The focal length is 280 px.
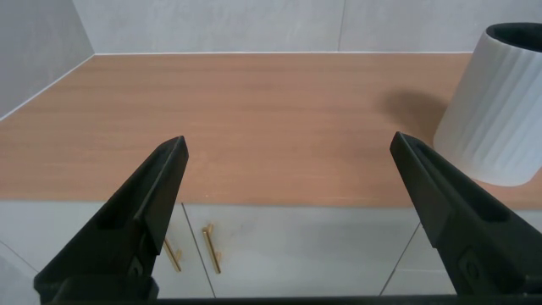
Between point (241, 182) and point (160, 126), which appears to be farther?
point (160, 126)

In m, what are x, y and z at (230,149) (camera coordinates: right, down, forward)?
(-0.066, -0.008, 0.457)

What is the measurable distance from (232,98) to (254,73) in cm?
13.9

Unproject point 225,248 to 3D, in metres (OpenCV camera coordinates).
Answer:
(-0.079, 0.166, 0.477)

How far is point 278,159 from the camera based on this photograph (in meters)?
0.435

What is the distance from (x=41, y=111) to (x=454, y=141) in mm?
774

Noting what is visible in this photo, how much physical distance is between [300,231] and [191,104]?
340 millimetres

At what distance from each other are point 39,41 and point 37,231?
1.521 ft

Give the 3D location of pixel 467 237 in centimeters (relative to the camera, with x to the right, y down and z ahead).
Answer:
(5.6, 2.4, 7.6)

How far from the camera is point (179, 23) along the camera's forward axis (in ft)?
2.454

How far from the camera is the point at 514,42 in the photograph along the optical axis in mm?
348

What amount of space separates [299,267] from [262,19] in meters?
0.631

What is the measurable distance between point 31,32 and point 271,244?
2.339 feet

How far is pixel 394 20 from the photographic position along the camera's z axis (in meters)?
0.739

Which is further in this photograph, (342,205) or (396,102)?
(396,102)

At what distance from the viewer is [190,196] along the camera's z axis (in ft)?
1.240

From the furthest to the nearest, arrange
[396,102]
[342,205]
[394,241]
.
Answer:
[396,102] > [394,241] > [342,205]

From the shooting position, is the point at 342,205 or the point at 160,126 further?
the point at 160,126

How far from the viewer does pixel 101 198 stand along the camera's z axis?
0.380 m

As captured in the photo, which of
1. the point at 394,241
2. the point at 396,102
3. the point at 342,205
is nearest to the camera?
the point at 342,205

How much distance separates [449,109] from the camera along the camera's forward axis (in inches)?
16.00

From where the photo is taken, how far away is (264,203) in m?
0.371

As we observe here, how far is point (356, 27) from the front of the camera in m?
0.754
